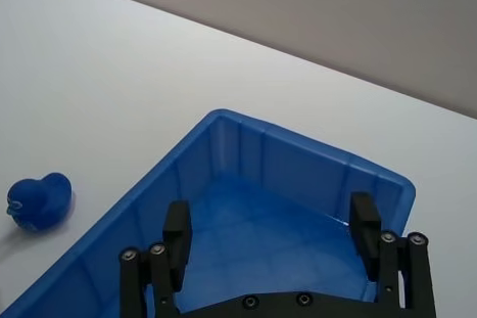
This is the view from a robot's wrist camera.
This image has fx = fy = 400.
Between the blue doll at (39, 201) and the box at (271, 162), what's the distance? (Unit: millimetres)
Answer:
190 mm.
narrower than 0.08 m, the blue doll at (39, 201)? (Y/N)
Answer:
Y.
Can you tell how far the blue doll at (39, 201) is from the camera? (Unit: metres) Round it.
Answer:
0.32 m.
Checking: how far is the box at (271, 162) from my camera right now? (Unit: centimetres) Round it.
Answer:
35 cm.
